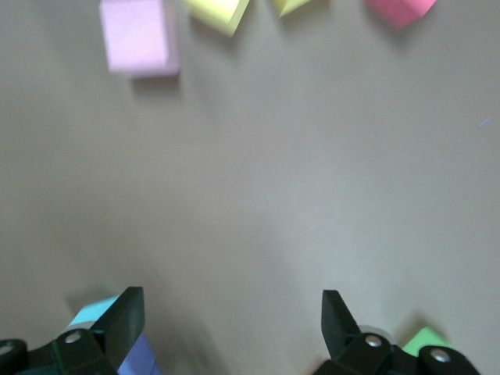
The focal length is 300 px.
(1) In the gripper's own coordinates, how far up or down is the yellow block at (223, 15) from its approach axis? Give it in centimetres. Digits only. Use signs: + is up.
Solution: 22
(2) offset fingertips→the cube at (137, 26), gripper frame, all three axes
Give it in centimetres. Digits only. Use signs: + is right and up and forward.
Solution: -10, 21, 15
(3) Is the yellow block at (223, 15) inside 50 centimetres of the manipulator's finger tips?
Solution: yes
